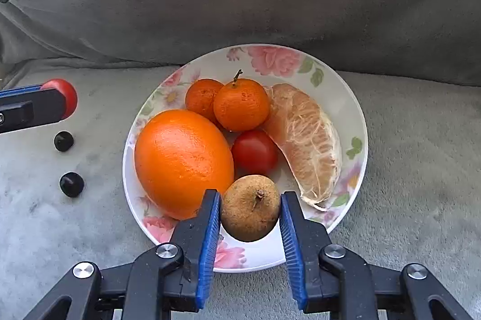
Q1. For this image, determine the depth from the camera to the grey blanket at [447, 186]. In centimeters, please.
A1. 16.2 centimeters.

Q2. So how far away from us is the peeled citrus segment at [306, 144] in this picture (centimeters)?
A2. About 16.7 centimeters.

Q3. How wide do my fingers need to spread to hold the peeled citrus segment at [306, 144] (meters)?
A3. Something like 0.037 meters.

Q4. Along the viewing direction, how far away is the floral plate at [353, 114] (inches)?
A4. Depth: 7.0 inches.

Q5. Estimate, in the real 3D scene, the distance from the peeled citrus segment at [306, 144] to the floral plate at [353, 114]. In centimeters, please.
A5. 4.3 centimeters

